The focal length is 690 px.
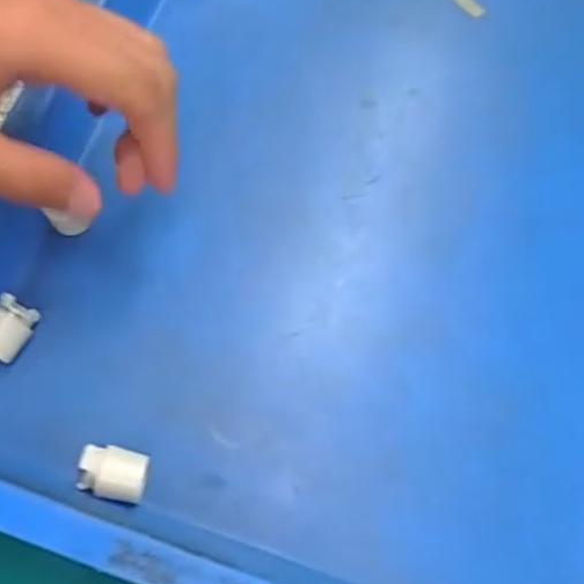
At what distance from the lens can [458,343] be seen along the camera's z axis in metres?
0.33

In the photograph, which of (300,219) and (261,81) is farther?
(261,81)

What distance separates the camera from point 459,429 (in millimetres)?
315

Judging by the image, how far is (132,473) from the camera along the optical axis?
0.28 meters

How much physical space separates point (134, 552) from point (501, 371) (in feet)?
0.60

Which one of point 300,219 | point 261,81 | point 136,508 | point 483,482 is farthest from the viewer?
point 261,81

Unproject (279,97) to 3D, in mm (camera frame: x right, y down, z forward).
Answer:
(-8, -104, 374)

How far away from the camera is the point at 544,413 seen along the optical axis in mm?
320

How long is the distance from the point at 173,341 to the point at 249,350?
1.41 inches

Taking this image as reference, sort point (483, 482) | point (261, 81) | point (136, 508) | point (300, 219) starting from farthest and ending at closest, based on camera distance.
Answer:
1. point (261, 81)
2. point (300, 219)
3. point (483, 482)
4. point (136, 508)

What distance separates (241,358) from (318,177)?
0.10 meters

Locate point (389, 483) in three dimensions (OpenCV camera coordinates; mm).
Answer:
(41, 84, 302)

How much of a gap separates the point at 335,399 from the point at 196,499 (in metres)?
0.08

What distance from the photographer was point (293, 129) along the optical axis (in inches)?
14.46

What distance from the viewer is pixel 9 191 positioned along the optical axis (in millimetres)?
243

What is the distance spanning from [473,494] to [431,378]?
0.174 ft

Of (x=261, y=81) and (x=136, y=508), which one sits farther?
(x=261, y=81)

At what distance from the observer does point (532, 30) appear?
41.2cm

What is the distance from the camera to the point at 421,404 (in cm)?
31.6

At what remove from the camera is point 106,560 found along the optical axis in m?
0.24

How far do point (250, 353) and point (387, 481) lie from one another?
0.08 m

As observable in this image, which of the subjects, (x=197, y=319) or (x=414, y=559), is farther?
(x=197, y=319)

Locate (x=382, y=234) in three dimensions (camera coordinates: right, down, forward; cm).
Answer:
(4.3, -2.7, 34.2)
